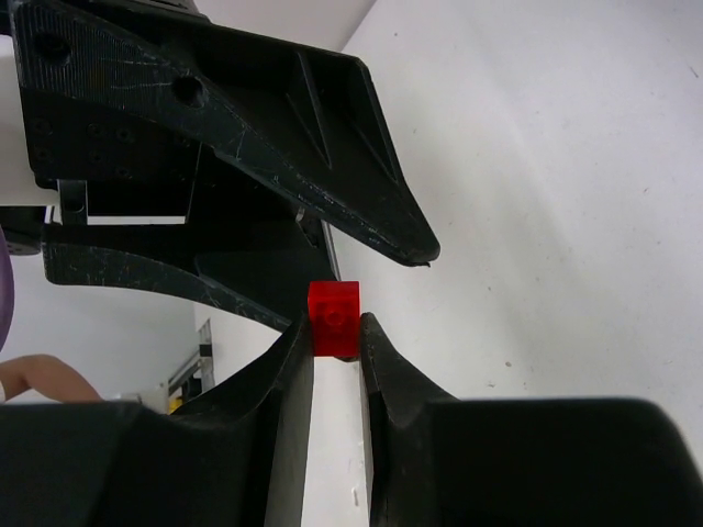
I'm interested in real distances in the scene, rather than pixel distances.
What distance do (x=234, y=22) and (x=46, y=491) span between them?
71.5 cm

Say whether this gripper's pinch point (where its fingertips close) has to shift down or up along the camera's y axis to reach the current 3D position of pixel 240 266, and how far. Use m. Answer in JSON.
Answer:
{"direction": "up", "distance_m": 0.019}

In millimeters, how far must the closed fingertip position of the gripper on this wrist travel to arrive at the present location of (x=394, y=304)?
359

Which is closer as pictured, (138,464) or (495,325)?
(138,464)

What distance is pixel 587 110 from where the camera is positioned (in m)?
0.342

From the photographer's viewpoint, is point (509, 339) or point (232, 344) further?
point (232, 344)

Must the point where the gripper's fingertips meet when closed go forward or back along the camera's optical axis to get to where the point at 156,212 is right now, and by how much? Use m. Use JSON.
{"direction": "forward", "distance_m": 0.028}

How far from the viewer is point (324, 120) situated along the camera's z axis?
0.448ft

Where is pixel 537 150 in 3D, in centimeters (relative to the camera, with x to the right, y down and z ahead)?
(16.0, -10.1, 37.5)

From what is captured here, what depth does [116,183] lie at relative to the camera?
0.157 meters

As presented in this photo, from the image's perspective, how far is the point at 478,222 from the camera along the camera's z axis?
16.49 inches

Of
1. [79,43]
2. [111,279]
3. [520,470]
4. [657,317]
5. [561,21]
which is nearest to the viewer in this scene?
[520,470]

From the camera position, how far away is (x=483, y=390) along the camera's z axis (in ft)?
1.288

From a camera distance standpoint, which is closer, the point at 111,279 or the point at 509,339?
the point at 111,279

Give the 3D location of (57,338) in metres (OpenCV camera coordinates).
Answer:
(-0.771, 0.188, 1.119)

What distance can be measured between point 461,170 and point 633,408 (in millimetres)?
431

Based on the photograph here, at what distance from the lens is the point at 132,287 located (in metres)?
0.165

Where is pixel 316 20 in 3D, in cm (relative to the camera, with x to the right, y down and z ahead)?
(-5.5, -37.0, 64.7)

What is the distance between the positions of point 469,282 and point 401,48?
1.050ft

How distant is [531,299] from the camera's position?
0.365 metres

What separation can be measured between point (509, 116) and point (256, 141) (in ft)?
1.139

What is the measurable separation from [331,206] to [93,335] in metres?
1.262

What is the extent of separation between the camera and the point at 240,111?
0.393 feet

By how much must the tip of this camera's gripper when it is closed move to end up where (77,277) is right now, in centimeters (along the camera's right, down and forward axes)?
(-9.7, -1.5, 1.0)

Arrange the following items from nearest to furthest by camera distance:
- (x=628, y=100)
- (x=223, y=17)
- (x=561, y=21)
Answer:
(x=628, y=100) < (x=561, y=21) < (x=223, y=17)

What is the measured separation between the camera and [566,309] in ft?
1.113

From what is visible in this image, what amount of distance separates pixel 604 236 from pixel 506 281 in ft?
0.293
